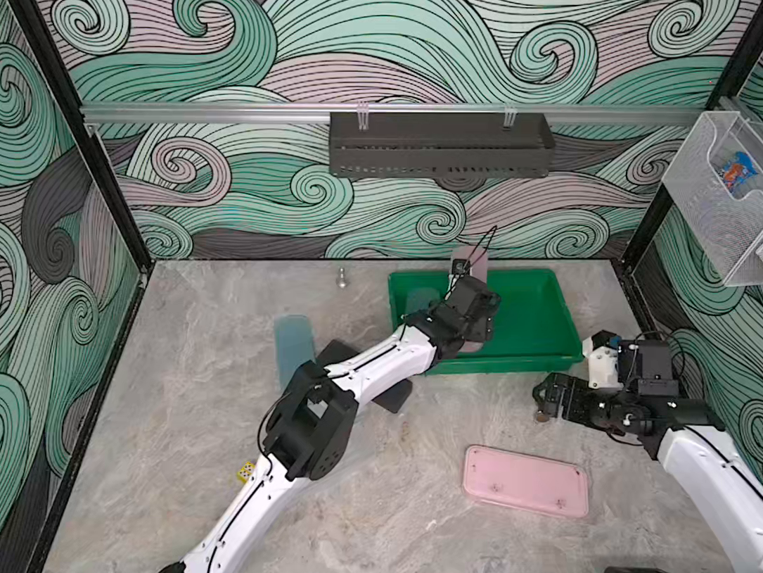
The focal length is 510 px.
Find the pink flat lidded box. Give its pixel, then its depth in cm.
(491, 474), 87.6 cm
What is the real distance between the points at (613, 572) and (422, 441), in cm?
36.0
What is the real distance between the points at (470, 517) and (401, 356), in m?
0.341
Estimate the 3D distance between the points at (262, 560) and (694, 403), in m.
0.657
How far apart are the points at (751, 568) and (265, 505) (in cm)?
49.9
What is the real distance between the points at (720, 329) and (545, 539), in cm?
52.9
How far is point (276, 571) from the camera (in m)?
0.800
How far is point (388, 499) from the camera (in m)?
0.873
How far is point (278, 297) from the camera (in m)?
1.167
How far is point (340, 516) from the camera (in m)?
0.855
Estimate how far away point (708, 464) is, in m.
0.518
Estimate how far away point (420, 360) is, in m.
0.730
